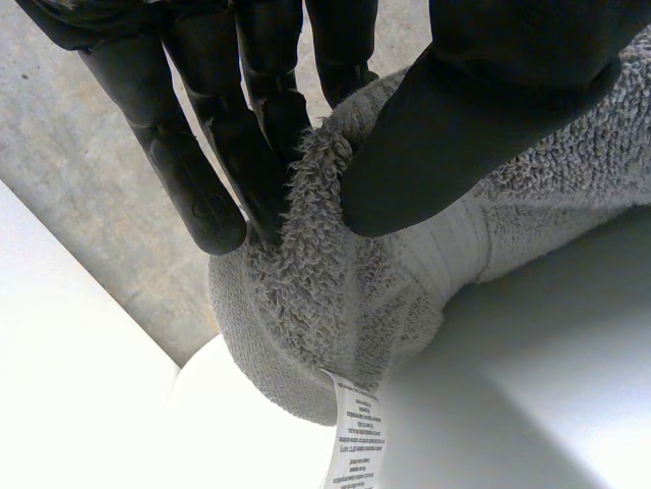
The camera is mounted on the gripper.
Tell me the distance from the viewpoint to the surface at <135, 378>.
About 541 millimeters
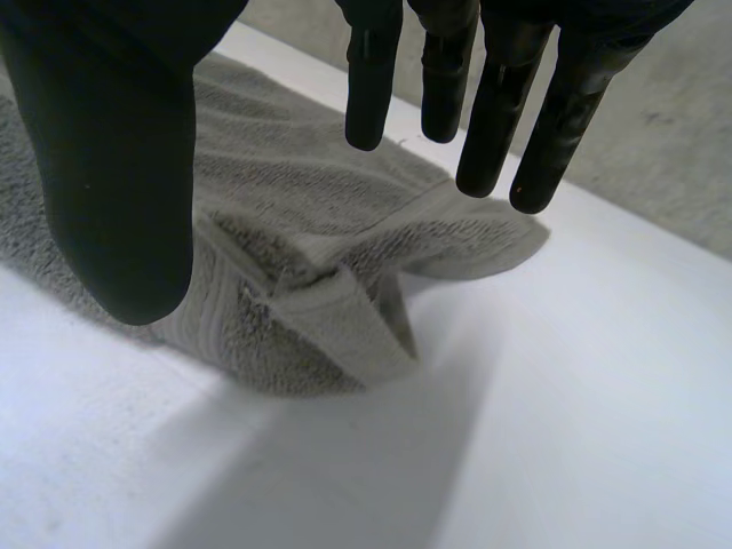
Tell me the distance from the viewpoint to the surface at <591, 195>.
About 578 millimeters
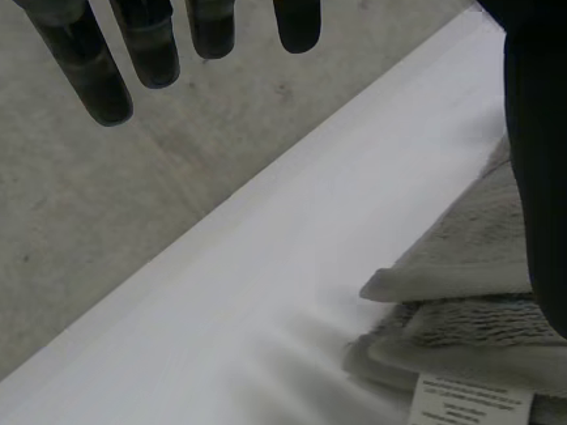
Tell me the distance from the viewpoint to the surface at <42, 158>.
About 657 millimeters
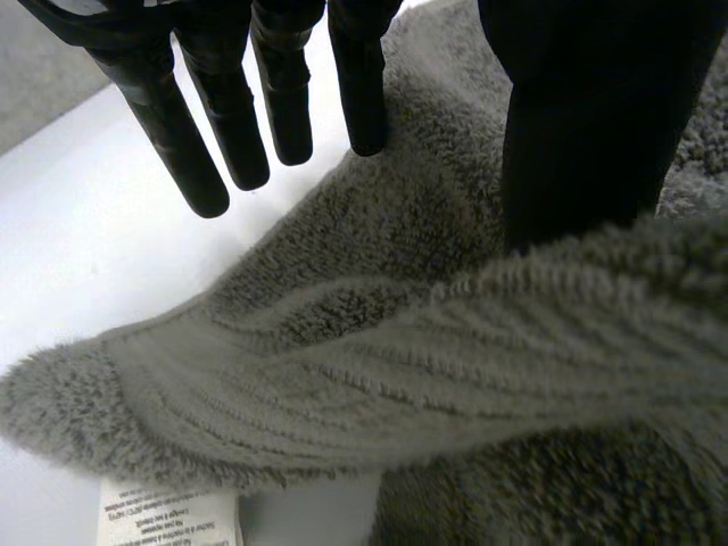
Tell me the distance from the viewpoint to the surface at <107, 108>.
About 458 millimeters
